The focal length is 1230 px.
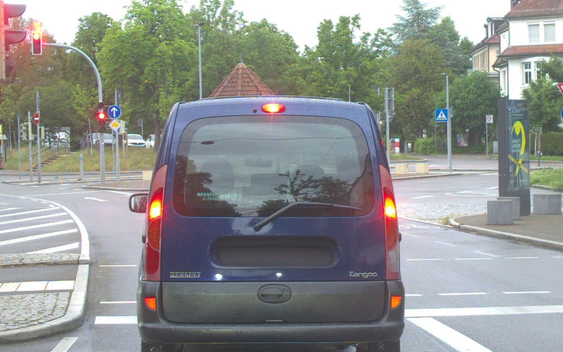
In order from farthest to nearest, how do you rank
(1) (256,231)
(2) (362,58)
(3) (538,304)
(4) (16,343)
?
(2) (362,58)
(3) (538,304)
(4) (16,343)
(1) (256,231)

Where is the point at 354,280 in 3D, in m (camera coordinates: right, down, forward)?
(0.42, 0.60, 7.12)

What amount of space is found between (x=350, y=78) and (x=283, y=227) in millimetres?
70060

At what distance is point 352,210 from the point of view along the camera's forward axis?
723 centimetres

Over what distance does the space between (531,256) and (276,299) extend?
11.2m

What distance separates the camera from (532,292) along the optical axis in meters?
13.1

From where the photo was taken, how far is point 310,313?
711 centimetres

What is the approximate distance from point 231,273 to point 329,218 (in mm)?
649

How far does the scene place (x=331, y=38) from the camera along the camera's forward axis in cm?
7838

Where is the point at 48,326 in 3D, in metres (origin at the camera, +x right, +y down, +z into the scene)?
(-1.92, 1.23, 10.19)

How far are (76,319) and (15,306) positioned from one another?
3.48ft

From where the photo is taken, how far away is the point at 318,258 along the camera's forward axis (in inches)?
281

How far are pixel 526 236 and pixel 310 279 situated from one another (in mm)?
13734

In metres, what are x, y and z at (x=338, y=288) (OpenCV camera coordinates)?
(0.33, 0.64, 7.11)

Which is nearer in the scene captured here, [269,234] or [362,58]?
[269,234]

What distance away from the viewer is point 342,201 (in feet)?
24.6

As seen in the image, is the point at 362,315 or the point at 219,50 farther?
the point at 219,50

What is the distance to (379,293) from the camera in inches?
283

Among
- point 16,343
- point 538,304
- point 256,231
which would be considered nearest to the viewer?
point 256,231

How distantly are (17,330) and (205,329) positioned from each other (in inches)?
130

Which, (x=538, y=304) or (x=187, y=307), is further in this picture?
(x=538, y=304)

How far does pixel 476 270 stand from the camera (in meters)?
15.4

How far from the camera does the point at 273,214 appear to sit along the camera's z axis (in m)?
7.16
